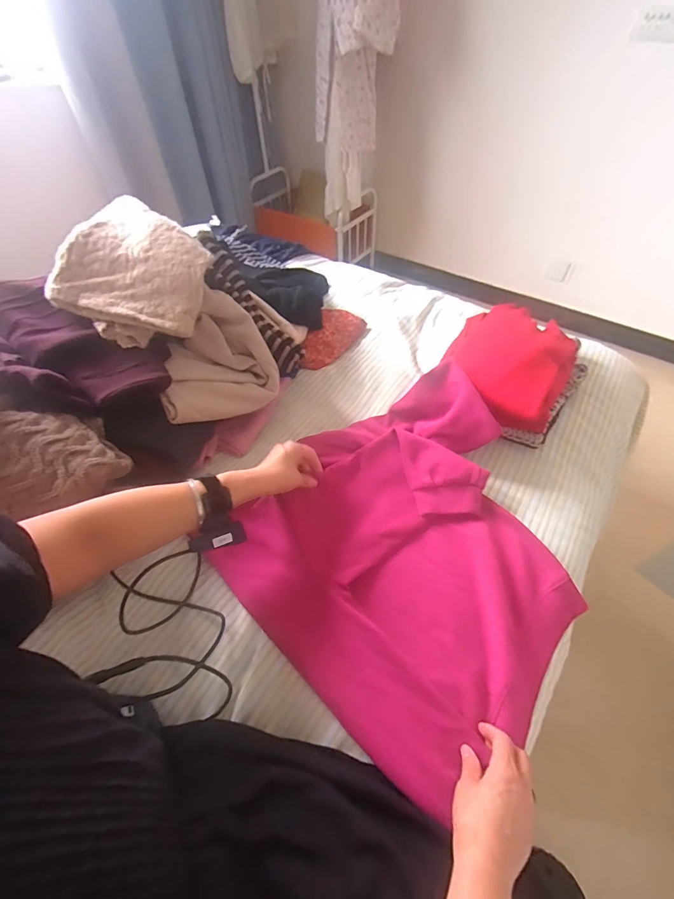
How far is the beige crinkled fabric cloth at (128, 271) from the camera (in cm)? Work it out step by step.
Edges: (59, 247), (194, 330)
Physical size ~ 25.4 cm
Size in the image = sqrt((194 - 59)**2 + (330 - 247)**2) = 158 px
Focal length ~ 390 px
Distance from the camera = focal length * physical size / size in the image = 390 * 25.4 / 158 = 62.7 cm
